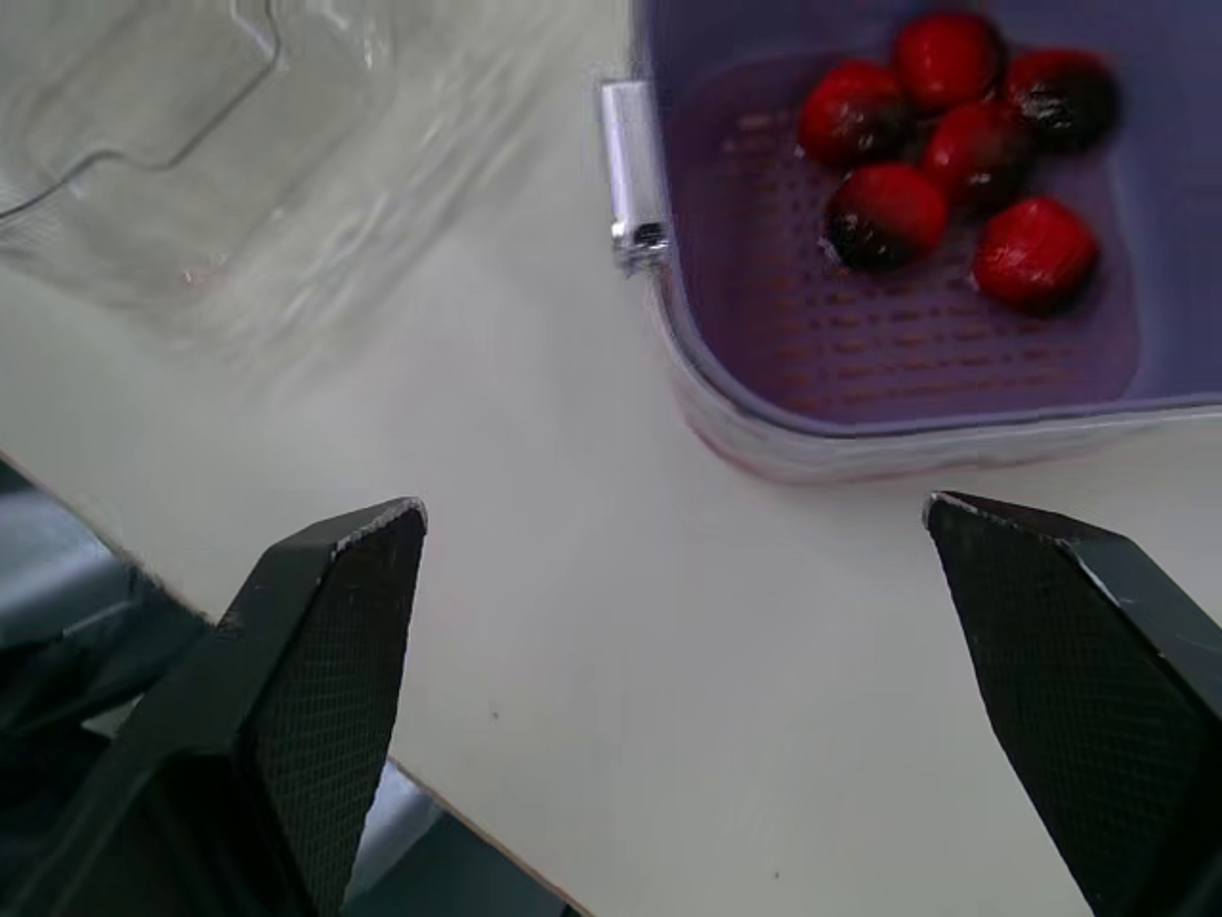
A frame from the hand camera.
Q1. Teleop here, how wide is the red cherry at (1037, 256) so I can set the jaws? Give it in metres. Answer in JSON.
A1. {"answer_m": 0.032}

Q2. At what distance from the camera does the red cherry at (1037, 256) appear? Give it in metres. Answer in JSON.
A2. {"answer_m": 0.209}

